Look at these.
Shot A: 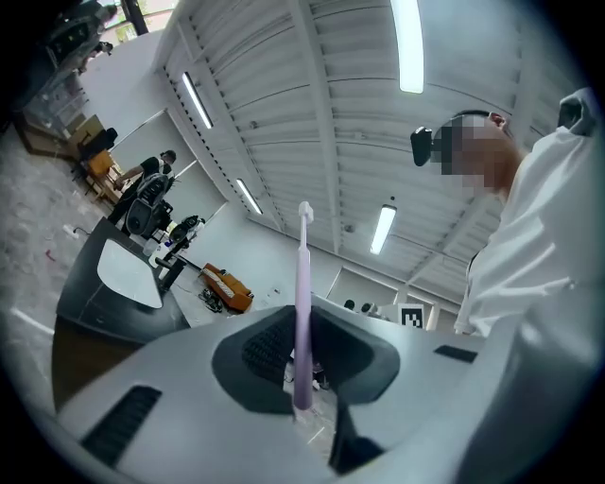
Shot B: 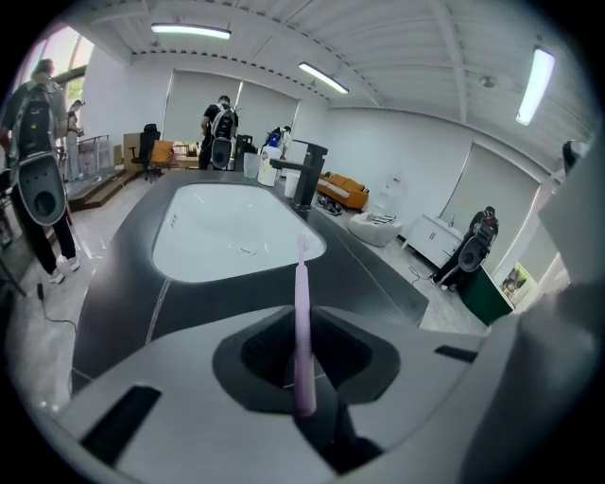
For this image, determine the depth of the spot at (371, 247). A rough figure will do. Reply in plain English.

Its depth is about 2.1 meters.

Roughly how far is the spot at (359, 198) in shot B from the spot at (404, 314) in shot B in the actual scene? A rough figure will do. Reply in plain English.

roughly 3.4 meters

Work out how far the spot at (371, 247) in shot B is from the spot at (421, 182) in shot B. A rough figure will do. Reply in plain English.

They're about 1.9 meters apart.

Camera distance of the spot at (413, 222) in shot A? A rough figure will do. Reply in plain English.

1.9 meters.

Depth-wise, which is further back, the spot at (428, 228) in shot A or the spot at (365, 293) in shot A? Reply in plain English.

Probably the spot at (365, 293) in shot A.

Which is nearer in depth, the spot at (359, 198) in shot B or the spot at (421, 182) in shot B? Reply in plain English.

That's the spot at (421, 182) in shot B.

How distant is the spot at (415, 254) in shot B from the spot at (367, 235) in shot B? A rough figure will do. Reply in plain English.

About 1.3 meters.

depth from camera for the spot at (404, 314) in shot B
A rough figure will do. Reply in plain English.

Roughly 0.2 meters.

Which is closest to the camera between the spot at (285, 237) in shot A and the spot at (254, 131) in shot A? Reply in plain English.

Looks like the spot at (254, 131) in shot A.

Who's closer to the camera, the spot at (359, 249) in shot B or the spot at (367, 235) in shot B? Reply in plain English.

Going with the spot at (359, 249) in shot B.

